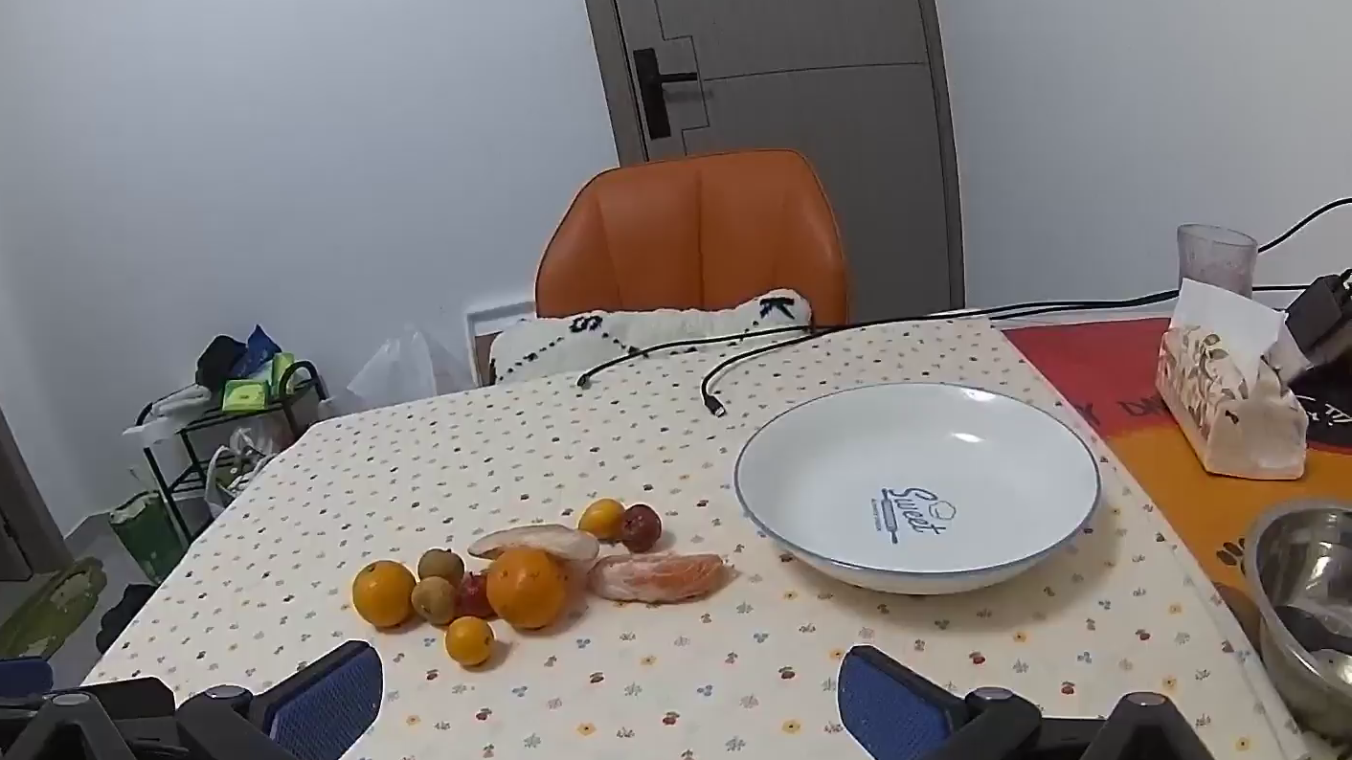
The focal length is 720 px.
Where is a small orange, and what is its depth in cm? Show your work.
Pixel: (525, 582)
Edge pixels: (493, 563), (560, 612)
Size in the image = √((560 - 493)² + (612 - 563)²) = 83 px
Actual size ≈ 4.4 cm
Distance from the camera = focal length · actual size / size in the image = 720 · 4.4 / 83 = 38.2 cm
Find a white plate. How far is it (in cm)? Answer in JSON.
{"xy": [918, 487], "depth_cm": 40.6}
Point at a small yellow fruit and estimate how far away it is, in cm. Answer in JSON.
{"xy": [471, 638], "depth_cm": 35.2}
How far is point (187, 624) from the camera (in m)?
0.438
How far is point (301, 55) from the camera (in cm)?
159.3
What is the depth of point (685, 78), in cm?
159.5
